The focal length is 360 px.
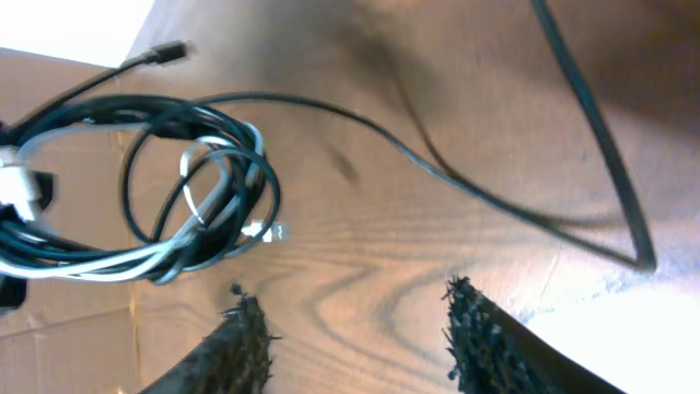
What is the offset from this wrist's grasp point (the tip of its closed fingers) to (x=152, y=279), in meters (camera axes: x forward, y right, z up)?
(0.053, -0.081, 0.000)

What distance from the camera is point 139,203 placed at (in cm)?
78.2

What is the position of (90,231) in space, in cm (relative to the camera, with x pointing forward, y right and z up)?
(80.1, -58.4, -8.2)

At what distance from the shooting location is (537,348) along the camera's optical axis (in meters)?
0.063

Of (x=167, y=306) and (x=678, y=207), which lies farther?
(x=167, y=306)

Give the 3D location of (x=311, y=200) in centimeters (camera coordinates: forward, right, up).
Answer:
(33.8, -3.4, -0.5)

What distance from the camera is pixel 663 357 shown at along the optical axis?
159 millimetres

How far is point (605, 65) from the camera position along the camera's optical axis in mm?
170

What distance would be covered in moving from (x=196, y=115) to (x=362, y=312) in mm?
200

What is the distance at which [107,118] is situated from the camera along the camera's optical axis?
19.3cm

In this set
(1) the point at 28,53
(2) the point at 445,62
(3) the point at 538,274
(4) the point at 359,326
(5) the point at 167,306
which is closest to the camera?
(3) the point at 538,274

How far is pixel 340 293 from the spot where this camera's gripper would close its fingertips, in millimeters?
226

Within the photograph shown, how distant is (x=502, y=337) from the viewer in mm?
68

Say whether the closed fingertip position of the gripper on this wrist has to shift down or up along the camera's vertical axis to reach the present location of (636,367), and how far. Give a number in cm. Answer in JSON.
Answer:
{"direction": "down", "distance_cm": 4.6}

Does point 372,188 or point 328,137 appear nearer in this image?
point 372,188

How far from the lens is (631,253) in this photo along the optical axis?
0.542ft

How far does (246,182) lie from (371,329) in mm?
180

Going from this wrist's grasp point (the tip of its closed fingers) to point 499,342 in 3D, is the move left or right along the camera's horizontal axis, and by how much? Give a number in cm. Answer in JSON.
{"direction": "right", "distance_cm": 3.0}

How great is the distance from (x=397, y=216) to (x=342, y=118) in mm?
98

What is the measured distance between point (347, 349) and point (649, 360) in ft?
0.698

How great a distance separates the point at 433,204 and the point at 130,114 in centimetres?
19.1

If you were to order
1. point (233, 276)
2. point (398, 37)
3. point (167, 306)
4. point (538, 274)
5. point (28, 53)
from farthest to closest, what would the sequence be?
point (28, 53)
point (167, 306)
point (233, 276)
point (398, 37)
point (538, 274)

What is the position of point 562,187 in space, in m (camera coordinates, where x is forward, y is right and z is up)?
(0.185, 0.113, 0.004)

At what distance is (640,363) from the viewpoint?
16.4 centimetres

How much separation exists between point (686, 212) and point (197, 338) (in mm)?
612

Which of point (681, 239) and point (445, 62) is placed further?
point (445, 62)

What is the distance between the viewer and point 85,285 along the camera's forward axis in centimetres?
78.6
